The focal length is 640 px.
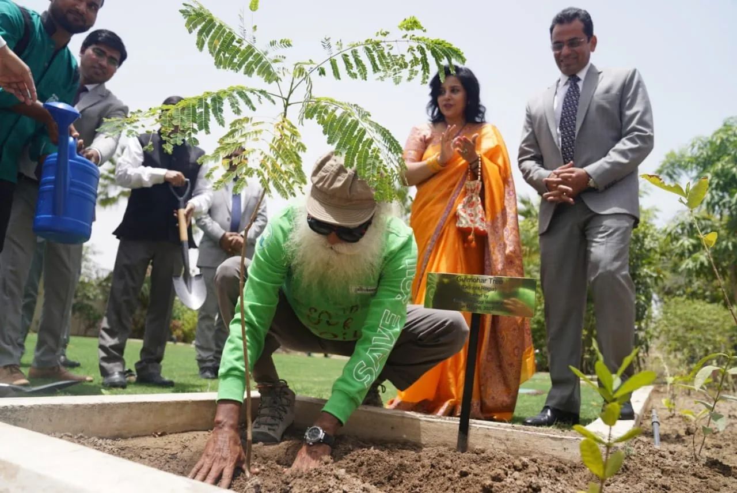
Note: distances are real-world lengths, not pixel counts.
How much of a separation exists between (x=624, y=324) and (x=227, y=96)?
2.32 metres

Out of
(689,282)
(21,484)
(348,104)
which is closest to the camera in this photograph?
(21,484)

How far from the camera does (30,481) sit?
1.23 meters

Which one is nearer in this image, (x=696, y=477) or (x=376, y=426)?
(x=696, y=477)

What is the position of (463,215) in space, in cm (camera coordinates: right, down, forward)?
(56, -18, 373)

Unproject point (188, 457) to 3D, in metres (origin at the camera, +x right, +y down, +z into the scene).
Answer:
(-0.60, 0.70, 2.13)

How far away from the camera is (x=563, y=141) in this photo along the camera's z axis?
363cm

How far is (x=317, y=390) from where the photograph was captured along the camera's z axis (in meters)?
5.25

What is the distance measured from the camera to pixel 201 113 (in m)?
1.86

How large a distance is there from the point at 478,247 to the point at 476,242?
4cm

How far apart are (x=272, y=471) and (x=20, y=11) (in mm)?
2701

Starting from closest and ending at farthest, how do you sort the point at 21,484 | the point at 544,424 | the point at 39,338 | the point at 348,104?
the point at 21,484, the point at 348,104, the point at 544,424, the point at 39,338

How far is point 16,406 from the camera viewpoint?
6.61 ft

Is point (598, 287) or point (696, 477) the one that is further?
point (598, 287)

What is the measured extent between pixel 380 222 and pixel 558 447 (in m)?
1.08

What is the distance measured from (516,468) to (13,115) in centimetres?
305

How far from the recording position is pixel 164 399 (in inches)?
99.3

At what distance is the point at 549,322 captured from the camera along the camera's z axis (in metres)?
3.58

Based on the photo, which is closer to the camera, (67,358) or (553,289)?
(553,289)

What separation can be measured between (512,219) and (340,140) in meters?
2.07

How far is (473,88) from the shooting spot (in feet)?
13.2

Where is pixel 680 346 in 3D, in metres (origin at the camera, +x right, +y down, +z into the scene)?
(4.99, 1.60, 10.21)

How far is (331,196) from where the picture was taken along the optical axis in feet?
7.75
